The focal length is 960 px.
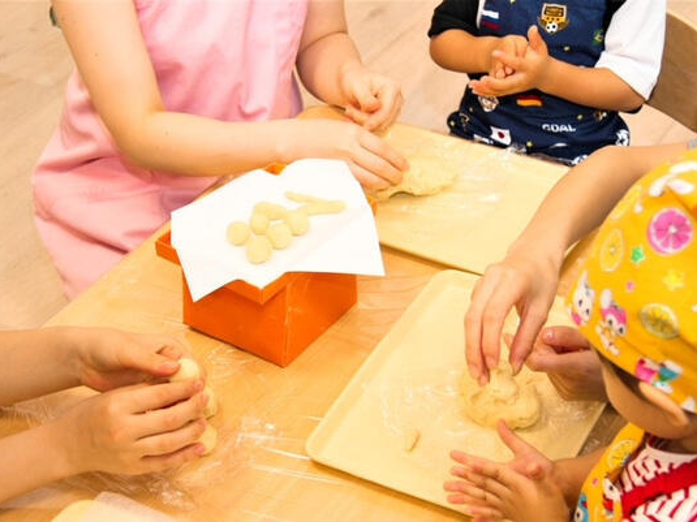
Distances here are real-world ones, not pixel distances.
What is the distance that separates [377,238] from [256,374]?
0.20 meters

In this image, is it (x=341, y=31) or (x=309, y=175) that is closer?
(x=309, y=175)

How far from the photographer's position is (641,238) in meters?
0.69

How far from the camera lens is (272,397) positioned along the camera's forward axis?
1.02m

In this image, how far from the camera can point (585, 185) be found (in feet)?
3.84

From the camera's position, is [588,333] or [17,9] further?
[17,9]

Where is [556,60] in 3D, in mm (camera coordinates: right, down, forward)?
(353, -340, 1632)

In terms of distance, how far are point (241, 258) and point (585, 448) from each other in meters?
0.41

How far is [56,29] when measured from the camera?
3087mm

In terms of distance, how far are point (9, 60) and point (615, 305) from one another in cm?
262

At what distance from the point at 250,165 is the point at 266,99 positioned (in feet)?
0.73

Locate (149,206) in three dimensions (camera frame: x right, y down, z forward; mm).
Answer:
(-309, -85, 1485)

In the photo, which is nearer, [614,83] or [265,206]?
[265,206]

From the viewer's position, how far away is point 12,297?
2.22 metres

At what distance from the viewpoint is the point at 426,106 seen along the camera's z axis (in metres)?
2.79

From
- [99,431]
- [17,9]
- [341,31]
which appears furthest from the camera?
[17,9]

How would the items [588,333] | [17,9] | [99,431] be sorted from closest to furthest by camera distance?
1. [588,333]
2. [99,431]
3. [17,9]

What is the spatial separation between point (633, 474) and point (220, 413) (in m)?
0.42

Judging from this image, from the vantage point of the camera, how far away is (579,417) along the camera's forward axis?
99cm

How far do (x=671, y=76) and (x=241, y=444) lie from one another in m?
0.97

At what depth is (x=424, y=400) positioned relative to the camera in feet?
3.30

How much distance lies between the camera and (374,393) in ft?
3.33

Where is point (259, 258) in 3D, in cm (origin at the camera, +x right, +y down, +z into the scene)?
(-9, 0, 102)
